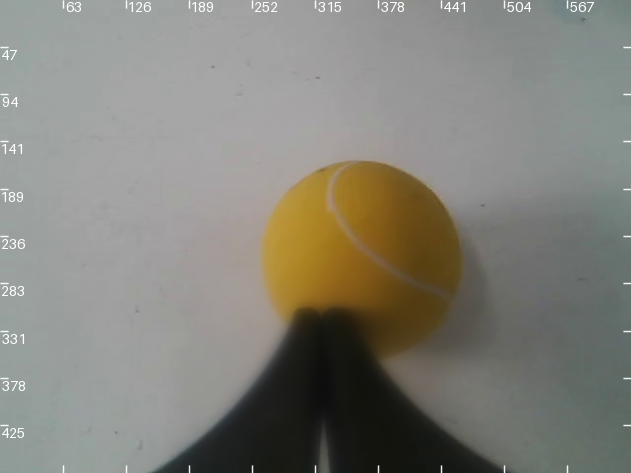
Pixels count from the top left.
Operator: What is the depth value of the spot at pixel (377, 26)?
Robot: 240 mm
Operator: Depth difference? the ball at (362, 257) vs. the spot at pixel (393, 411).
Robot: 41 mm
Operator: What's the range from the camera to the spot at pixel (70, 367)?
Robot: 158 mm
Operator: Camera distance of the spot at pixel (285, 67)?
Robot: 228 mm
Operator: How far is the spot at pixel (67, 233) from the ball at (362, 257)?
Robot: 125 mm
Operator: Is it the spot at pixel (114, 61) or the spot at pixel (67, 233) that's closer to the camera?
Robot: The spot at pixel (67, 233)
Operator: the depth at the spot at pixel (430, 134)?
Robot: 205 mm
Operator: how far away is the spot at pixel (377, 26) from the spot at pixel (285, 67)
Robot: 52 mm
